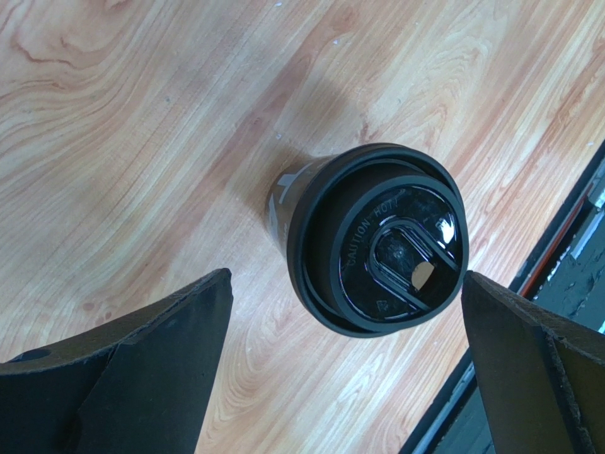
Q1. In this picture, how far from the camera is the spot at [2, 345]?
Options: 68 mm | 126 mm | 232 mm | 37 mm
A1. 232 mm

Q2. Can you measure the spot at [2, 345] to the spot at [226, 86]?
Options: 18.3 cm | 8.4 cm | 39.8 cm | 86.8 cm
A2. 18.3 cm

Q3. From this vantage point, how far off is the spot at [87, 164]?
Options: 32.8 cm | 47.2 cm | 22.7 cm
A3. 22.7 cm

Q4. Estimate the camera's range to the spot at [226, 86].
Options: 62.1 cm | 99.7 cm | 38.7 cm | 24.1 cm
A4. 24.1 cm

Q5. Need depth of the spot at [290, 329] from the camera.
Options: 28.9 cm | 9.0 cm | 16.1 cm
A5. 28.9 cm

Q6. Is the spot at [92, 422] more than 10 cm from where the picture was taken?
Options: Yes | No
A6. No

